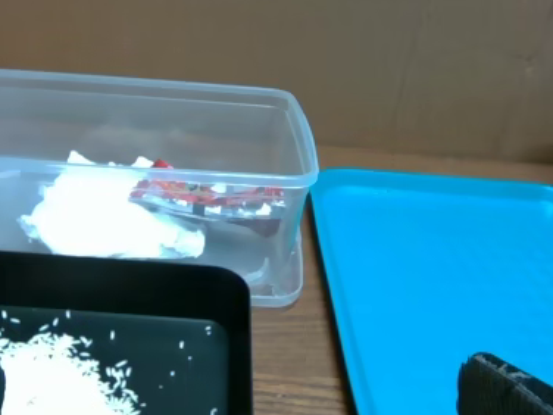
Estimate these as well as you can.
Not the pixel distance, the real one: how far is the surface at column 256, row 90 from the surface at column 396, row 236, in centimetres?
Approx. 18.8 centimetres.
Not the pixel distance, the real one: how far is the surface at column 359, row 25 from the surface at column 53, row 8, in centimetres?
Approx. 35.7 centimetres.
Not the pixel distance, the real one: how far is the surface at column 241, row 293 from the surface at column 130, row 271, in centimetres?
Approx. 7.6 centimetres.
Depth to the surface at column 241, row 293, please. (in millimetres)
Approx. 308 millimetres.
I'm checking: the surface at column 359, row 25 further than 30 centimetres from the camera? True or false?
True.
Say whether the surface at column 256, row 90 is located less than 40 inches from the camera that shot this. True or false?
True.
